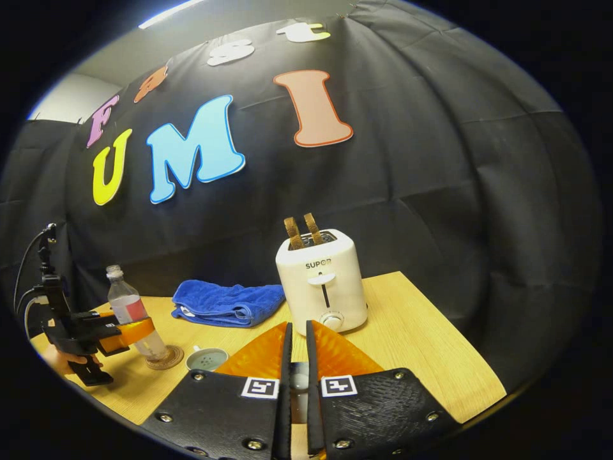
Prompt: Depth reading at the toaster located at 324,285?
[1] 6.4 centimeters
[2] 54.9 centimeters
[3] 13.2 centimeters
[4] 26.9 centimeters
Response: 4

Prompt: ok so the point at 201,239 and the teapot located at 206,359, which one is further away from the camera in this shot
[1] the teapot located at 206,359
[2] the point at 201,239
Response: 2

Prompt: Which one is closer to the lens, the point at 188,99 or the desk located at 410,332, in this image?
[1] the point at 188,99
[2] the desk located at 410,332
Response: 2

